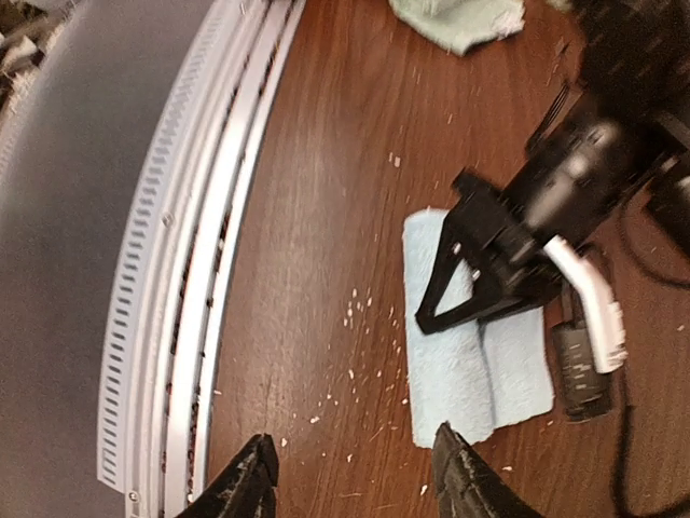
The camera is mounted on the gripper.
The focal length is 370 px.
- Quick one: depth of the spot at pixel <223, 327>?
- 29.1 centimeters.
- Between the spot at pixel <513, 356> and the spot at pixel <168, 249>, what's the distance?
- 30.3 centimeters.
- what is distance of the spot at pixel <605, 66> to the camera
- 11.6 centimeters.
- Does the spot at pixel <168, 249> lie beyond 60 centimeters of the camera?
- No.
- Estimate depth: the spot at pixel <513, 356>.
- 24.4 centimeters.
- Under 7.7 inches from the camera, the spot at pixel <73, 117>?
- No.
